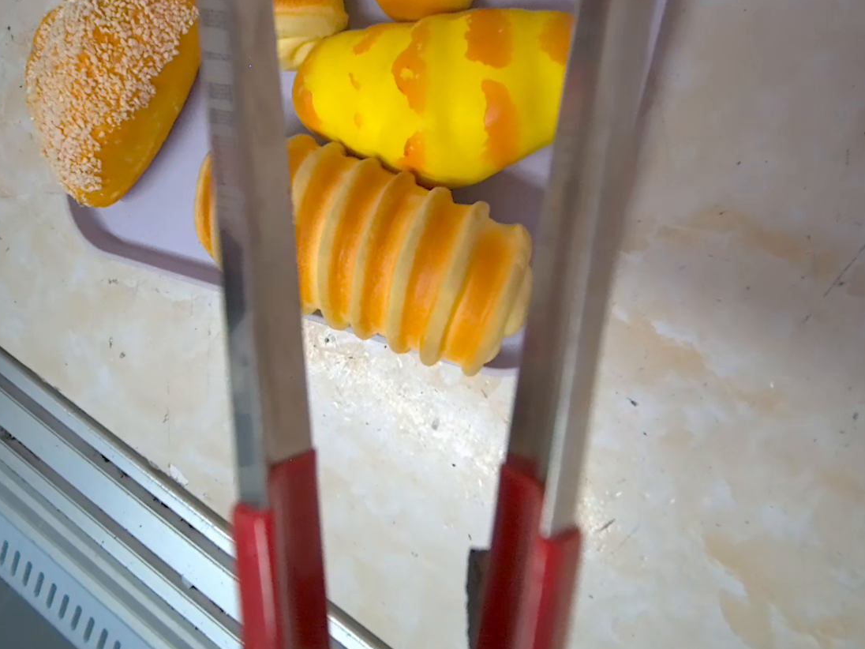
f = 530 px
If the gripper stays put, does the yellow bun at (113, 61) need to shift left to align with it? No
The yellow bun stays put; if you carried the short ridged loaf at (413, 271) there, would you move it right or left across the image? Left
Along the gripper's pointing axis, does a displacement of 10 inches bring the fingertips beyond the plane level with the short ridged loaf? Yes
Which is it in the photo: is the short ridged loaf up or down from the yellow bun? Down
